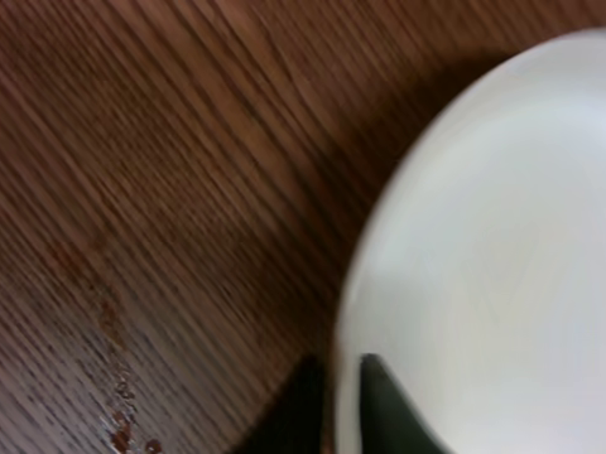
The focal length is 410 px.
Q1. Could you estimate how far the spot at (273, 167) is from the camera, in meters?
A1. ~0.140 m.

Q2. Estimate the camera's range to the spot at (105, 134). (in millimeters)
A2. ~135 mm.

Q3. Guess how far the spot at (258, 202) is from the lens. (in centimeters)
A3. ~14.0 cm.

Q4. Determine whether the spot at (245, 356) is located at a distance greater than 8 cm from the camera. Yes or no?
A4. Yes.

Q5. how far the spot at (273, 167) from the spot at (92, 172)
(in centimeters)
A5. ~5.6 cm.

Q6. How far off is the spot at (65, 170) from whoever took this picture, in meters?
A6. ~0.134 m.

